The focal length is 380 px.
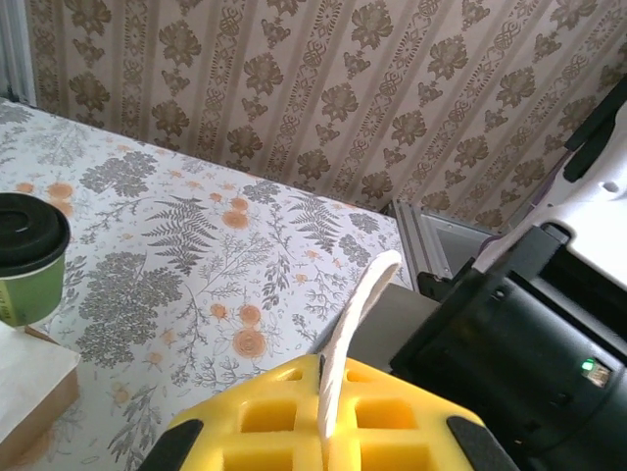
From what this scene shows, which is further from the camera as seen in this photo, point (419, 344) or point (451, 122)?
point (451, 122)

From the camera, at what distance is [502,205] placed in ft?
2.75

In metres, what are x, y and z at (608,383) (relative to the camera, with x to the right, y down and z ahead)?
(0.095, 0.048, 0.122)

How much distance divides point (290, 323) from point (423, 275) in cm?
27.6

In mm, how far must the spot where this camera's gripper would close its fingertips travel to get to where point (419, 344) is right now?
66

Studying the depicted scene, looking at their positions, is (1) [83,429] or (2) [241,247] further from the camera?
(2) [241,247]

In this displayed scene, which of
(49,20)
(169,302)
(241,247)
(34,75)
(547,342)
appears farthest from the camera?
(34,75)

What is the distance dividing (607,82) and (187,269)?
0.76 meters

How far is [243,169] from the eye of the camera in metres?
0.78

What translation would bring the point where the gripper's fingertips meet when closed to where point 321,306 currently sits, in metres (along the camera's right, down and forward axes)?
(0.005, 0.064, 0.441)

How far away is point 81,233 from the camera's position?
0.48 metres

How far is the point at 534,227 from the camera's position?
0.15 meters

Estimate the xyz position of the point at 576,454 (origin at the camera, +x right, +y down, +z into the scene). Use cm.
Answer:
(8.3, 7.0, 12.1)

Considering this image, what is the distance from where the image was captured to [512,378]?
12.9 centimetres

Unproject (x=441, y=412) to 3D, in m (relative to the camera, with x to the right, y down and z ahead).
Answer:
(0.021, 0.030, 0.065)

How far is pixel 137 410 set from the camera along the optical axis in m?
0.36

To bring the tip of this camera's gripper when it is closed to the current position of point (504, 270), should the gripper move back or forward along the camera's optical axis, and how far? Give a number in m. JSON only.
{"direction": "forward", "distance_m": 0.048}

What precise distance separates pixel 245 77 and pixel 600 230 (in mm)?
619

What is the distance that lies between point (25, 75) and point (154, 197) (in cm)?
34.0

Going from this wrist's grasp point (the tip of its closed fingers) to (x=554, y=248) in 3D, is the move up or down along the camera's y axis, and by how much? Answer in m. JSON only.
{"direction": "up", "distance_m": 0.029}

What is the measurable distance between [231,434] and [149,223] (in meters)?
0.52

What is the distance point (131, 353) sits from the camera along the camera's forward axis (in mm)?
395

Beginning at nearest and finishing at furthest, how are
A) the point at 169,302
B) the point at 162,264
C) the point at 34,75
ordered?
1. the point at 169,302
2. the point at 162,264
3. the point at 34,75

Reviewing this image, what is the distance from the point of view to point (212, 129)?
719 millimetres

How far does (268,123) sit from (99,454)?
56.3cm

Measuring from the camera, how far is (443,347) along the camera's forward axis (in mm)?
139

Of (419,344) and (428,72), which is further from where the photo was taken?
(428,72)
